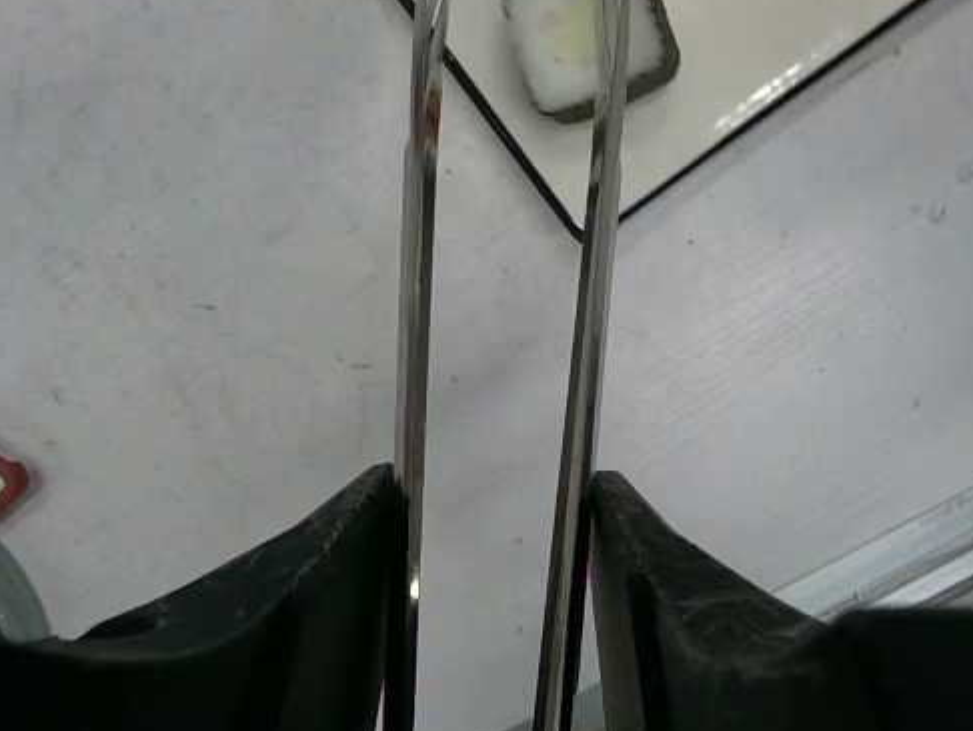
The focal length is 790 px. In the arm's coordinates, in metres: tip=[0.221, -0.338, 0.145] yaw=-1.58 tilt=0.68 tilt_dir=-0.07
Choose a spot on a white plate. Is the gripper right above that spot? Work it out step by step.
White plate: pixel (763, 15)
Where the gripper would land: (495, 367)
Offset right in the picture ≈ 0.088 m
Offset up in the picture ≈ 0.117 m
Picture right, in the arm's axes = (cos(yaw), sin(yaw)) = (cos(-1.58), sin(-1.58)) = (-0.009, -1.000)
Picture up, in the arm's axes = (-sin(yaw), cos(yaw)) = (1.000, -0.009)
Move = offset right * picture right + offset up * picture up = 0.088 * (-0.009, -1.000) + 0.117 * (1.000, -0.009) = (0.116, -0.089) m
New position = tip + move = (0.221, -0.338) + (0.116, -0.089) = (0.337, -0.427) m
Distance to move = sqrt(0.116^2 + (-0.089)^2) = 0.146 m
Lined up (within 0.02 m)? 0.146 >= 0.02, so no
